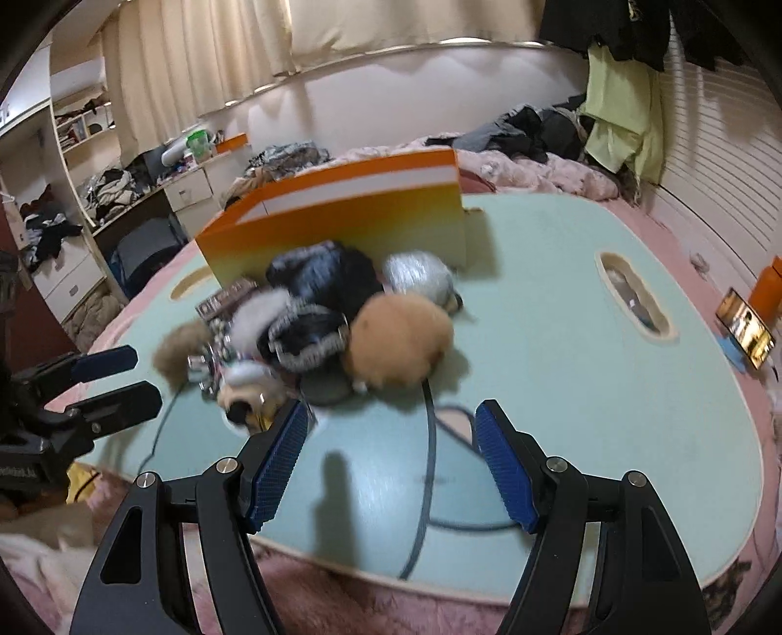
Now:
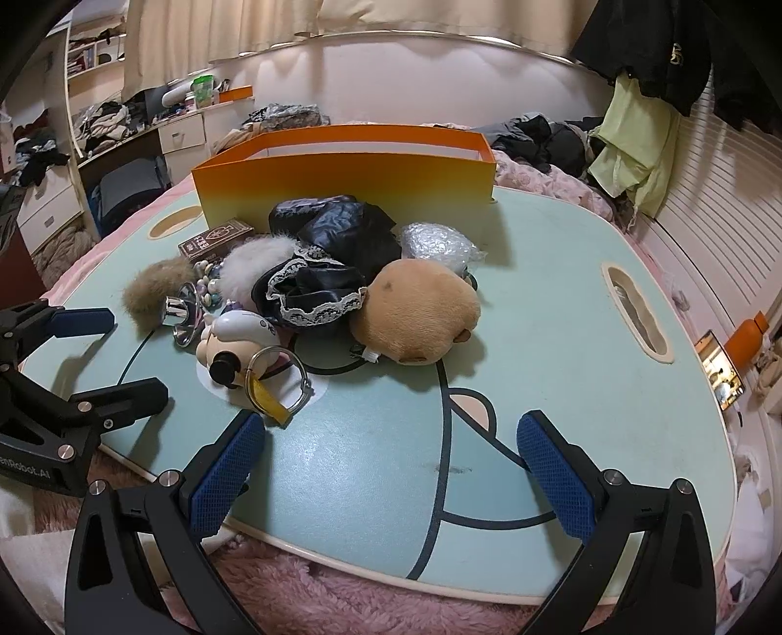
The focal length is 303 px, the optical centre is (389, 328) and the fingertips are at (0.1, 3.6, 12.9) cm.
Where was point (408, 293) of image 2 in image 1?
[382, 329]
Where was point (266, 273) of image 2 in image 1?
[267, 326]
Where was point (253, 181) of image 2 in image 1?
[252, 238]
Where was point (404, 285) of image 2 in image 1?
[378, 322]
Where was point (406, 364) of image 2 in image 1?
[390, 390]
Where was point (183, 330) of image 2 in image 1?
[207, 383]
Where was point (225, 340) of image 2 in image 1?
[237, 389]
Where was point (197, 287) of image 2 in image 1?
[214, 345]
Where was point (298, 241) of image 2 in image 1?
[290, 294]
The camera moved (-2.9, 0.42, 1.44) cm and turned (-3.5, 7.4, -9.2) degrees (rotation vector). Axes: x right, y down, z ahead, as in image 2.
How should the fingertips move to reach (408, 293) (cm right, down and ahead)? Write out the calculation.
Match in image 1: (382, 329)
Lens distortion: small
Without the rotation = (382, 329) rotated by (3.5, -7.4, 9.2) degrees = (344, 306)
Disparity in x = 344 − 408 = -64 px
Pixels from centre = 344 − 389 = -45 px
Depth = (focal length × move right − pixels from centre × move ahead) ÷ disparity = (303 × (-2.9) − (-45) × 1.44) ÷ (-64) = (-878.7 − (-64.8)) ÷ (-64) = -813.9 ÷ (-64) = 12.7 cm
Right of the camera = (x − centre x) × depth ÷ focal length = (408 − 389) × 12.7 ÷ 303 = 0.8 cm
Down from the camera = (y − centre y) × depth ÷ focal length = (293 − 328) × 12.7 ÷ 303 = -1.5 cm
Offset = (right, down, depth) − fingertips = (0.8, -1.5, 12.7) − (0.1, 3.6, 12.9) = (0.7, -5.1, -0.2) cm
Is that point where the fingertips would close? no
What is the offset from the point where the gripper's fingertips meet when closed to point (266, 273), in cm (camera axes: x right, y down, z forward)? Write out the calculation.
Match in image 1: (267, 326)
Lens distortion: small
Without the rotation = (267, 326) rotated by (3.5, -7.4, 9.2) degrees = (222, 283)
Disparity in x = 222 − 266 = -44 px
Pixels from centre = 222 − 389 = -167 px
Depth = (focal length × move right − pixels from centre × move ahead) ÷ disparity = (303 × (-2.9) − (-167) × 1.44) ÷ (-44) = (-878.7 − (-240.48)) ÷ (-44) = -638.22 ÷ (-44) = 14.5 cm
Right of the camera ≈ -6.3 cm
Down from the camera ≈ -2.8 cm
Offset = (right, down, depth) − fingertips = (-6.3, -2.8, 14.5) − (0.1, 3.6, 12.9) = (-6.4, -6.4, 1.6) cm
Is that point where the fingertips would close? no
